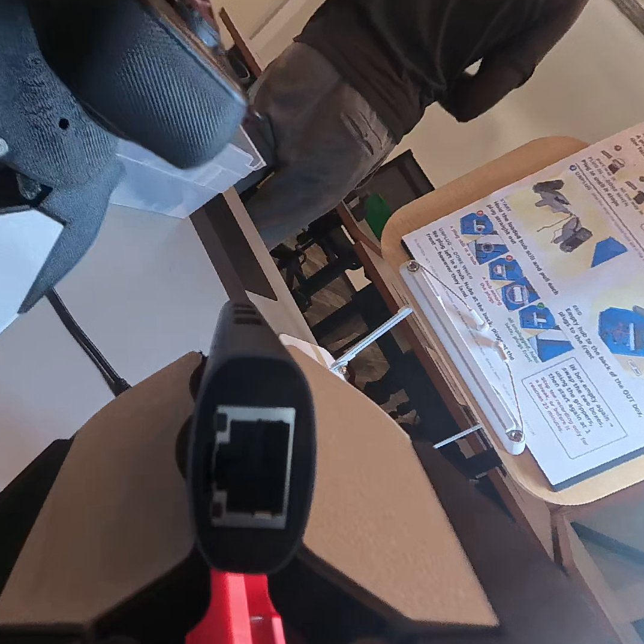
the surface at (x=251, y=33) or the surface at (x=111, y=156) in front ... The surface at (x=111, y=156).
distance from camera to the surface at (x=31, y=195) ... 16.6 centimeters.
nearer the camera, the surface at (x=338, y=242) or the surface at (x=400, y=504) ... The surface at (x=400, y=504).
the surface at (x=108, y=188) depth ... 18.4 centimeters.
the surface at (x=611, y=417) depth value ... 47.5 centimeters.
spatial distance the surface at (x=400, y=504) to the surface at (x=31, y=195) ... 16.4 centimeters.
